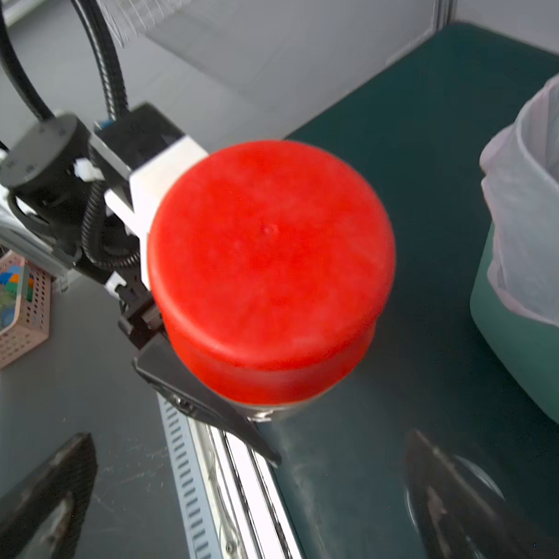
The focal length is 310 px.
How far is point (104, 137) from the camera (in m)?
0.129
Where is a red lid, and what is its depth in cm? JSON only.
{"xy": [273, 247], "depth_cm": 7.6}
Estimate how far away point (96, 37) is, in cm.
14.2
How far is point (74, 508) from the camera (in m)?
0.086
